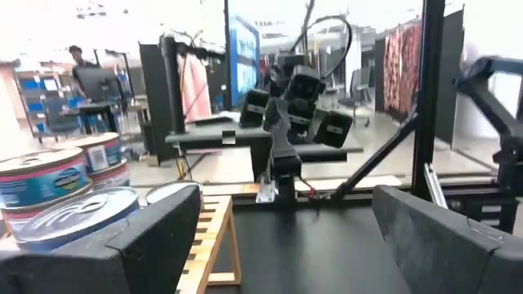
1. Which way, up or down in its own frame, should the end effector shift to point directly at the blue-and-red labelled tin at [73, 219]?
down
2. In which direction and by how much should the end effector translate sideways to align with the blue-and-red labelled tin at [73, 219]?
16.1 centimetres left
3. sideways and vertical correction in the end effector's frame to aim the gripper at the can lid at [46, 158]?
25.3 centimetres left, 5.4 centimetres down
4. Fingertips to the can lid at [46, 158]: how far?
31.1 centimetres
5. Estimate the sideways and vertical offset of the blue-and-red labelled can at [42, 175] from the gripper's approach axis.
23.6 centimetres left, 6.1 centimetres down
